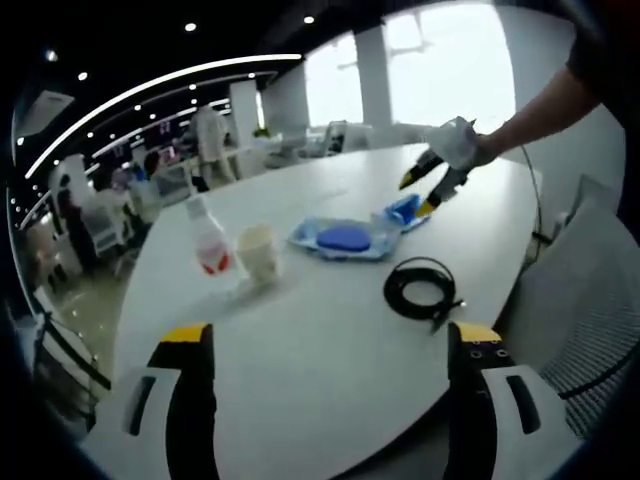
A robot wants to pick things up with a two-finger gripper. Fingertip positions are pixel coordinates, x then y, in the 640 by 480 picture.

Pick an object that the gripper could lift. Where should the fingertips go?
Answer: [[428, 288], [463, 287]]

